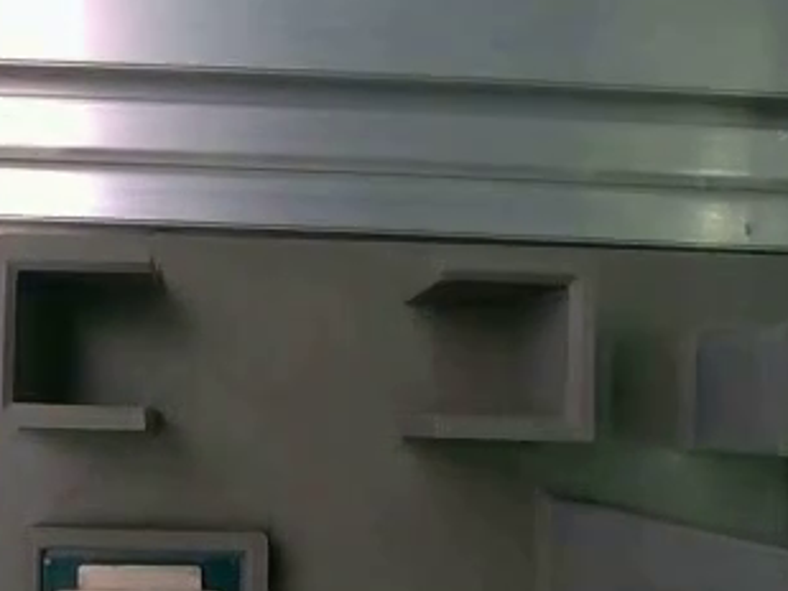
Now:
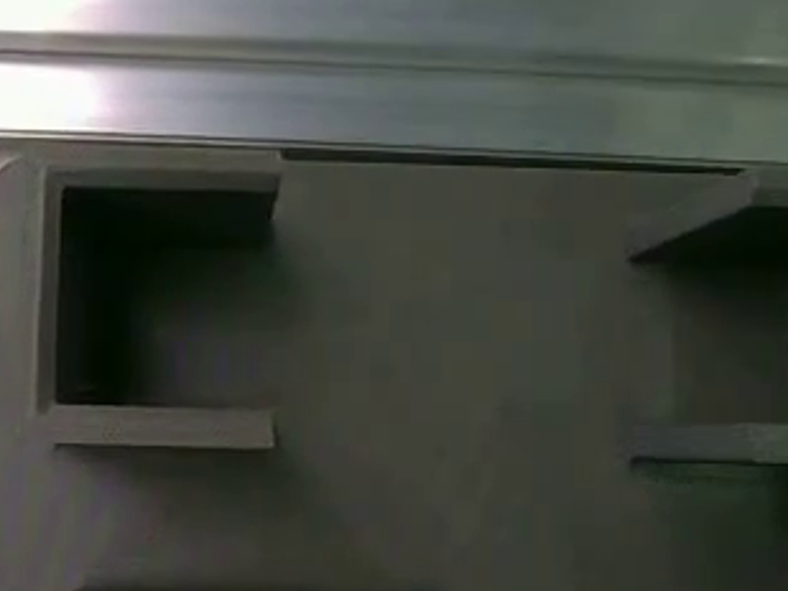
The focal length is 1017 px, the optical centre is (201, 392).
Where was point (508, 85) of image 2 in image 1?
[328, 181]
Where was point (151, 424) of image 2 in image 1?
[71, 414]
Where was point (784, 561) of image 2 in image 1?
[507, 503]
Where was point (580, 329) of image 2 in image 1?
[370, 349]
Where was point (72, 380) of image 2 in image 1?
[26, 387]
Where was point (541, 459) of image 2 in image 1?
[344, 436]
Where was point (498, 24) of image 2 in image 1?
[322, 139]
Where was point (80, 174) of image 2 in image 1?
[28, 262]
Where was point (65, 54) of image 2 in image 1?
[26, 162]
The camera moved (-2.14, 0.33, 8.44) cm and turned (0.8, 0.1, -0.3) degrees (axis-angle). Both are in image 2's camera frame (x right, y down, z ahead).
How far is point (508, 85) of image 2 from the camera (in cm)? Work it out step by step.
In image 1: (328, 181)
Lens distortion: small
Without the rotation = (328, 181) rotated by (-0.8, -0.1, 0.3) degrees = (327, 196)
Parallax in x = 327 − 508 = -181 px
Pixels from centre = 327 − 201 = 126 px
Depth = (focal length × move right − pixels from centre × move ahead) / parallax = (1017 × (-2.14) − 126 × 8.44) / (-181) = (-2176.38 − 1063.44) / (-181) = -3239.82 / (-181) = 17.9 cm
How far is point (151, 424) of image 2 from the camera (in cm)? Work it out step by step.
In image 1: (71, 414)
Lens distortion: small
Without the rotation = (71, 414) rotated by (-0.8, -0.1, 0.3) degrees = (69, 428)
Parallax in x = 69 − 151 = -82 px
Pixels from centre = 69 − 201 = -132 px
Depth = (focal length × move right − pixels from centre × move ahead) / parallax = (1017 × (-2.14) − (-132) × 8.44) / (-82) = (-2176.38 − (-1114.08)) / (-82) = -1062.3 / (-82) = 13.0 cm
